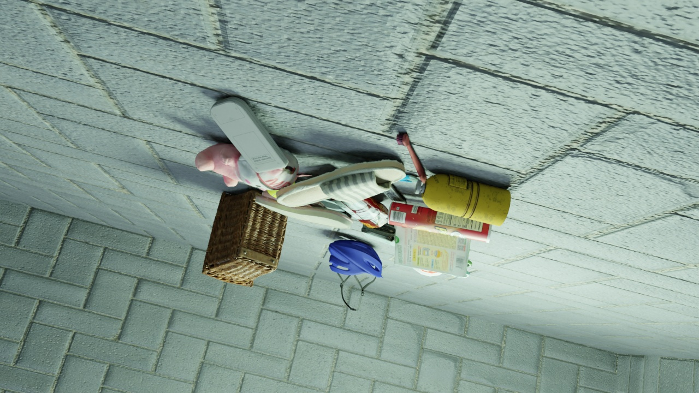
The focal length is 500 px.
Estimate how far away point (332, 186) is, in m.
0.93
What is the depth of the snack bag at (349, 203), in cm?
112.1
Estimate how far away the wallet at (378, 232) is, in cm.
138.3
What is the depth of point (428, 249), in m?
1.12
